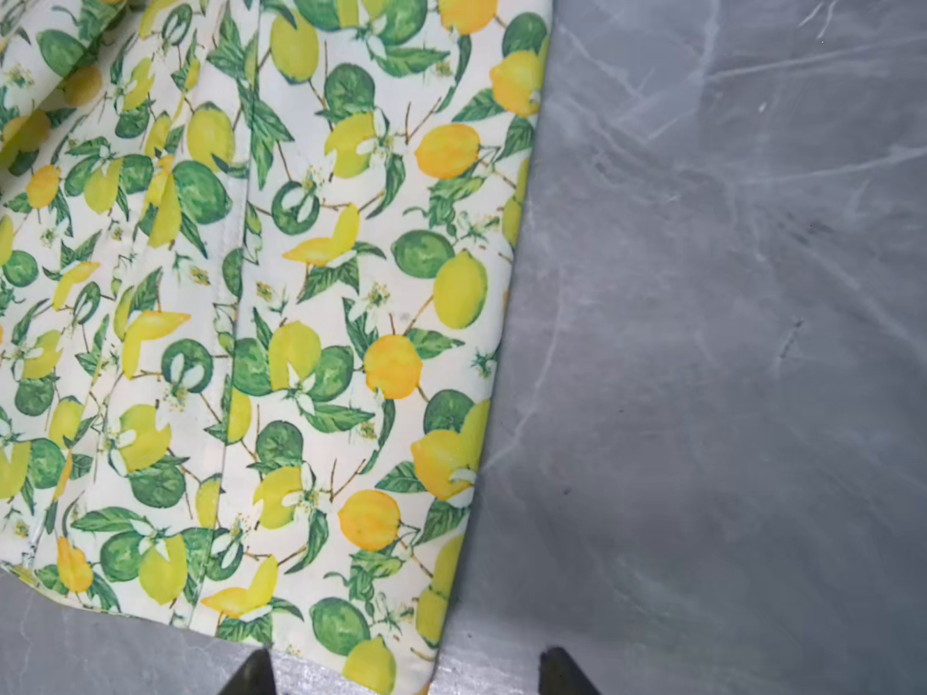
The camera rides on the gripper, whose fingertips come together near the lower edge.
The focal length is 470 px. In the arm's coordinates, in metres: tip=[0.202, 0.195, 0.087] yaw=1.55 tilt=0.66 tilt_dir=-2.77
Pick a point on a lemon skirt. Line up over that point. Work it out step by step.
Lemon skirt: at (141, 326)
Going straight down, the gripper lands at: (463, 585)
Gap right in the image ≈ -0.123 m
Gap up in the image ≈ 0.092 m
Image right, in the arm's axes = (cos(yaw), sin(yaw)) = (cos(1.55), sin(1.55)) = (0.021, 1.000)
Image up, in the arm's axes = (-sin(yaw), cos(yaw)) = (-1.000, 0.021)
Move = gap right × image right + gap up × image up = -0.123 × (0.021, 1.000) + 0.092 × (-1.000, 0.021) = (-0.095, -0.121) m
New position = tip + move = (0.202, 0.195) + (-0.095, -0.121) = (0.107, 0.074) m
Length of the move = √((-0.095)² + (-0.121)²) = 0.154 m
Lined up already (within 0.02 m)? 0.154 ≥ 0.02, so no
